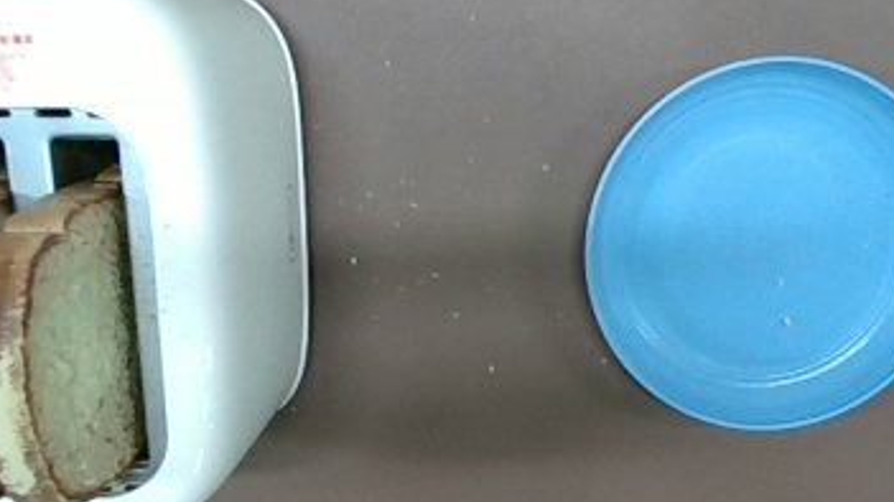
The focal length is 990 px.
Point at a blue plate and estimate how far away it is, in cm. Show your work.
Position in the image: (778, 210)
Endpoints: (774, 59), (774, 426)
Span in pixels = 426 − 59 = 367 px
True span ≈ 19.7 cm
Depth = focal length × true span ÷ span in pixels = 990 × 19.7 ÷ 367 = 53.1 cm
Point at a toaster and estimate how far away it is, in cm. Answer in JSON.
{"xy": [42, 70], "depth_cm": 34.7}
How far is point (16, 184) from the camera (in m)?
0.362
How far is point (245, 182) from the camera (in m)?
0.398
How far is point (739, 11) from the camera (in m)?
0.508
